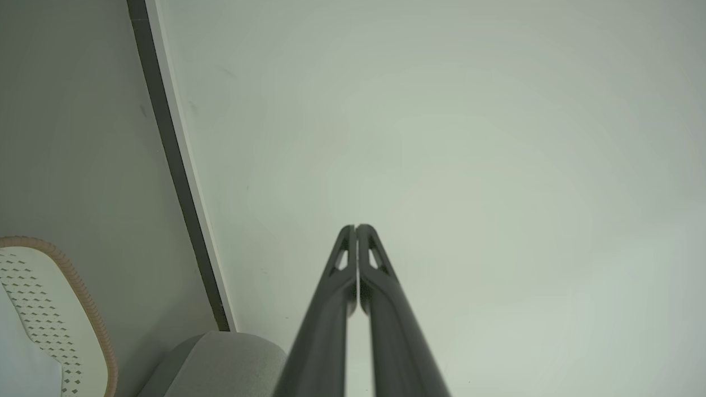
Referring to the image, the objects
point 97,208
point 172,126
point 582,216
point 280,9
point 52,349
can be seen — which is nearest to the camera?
point 52,349

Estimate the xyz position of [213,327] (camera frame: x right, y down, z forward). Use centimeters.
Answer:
(-47.1, 43.6, 89.2)

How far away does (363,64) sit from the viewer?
0.593 m

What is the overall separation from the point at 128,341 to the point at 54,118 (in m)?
0.459

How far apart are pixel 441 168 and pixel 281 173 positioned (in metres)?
0.399

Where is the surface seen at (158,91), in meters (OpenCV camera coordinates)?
(-0.440, -0.243, 0.616)

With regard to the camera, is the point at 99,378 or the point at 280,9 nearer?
the point at 99,378

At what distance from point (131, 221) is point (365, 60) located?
0.610 m

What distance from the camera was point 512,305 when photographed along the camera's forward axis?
845mm

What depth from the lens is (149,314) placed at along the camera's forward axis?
2.020 ft

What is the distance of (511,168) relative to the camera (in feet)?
2.222

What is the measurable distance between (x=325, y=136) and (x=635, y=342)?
128.1 cm

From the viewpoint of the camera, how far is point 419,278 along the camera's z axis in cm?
81.5

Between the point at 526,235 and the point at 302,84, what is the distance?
0.699 metres

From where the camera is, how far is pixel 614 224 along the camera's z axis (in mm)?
724

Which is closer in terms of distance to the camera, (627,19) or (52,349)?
(52,349)

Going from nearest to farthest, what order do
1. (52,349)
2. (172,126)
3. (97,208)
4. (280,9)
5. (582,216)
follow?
1. (52,349)
2. (97,208)
3. (280,9)
4. (172,126)
5. (582,216)

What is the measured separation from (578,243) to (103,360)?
1066mm

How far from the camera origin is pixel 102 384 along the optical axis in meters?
0.357

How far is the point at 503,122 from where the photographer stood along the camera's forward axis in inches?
24.96

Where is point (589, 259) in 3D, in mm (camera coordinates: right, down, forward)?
(685, 177, 770)

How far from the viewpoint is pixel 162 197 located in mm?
668

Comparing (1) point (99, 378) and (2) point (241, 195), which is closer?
(1) point (99, 378)
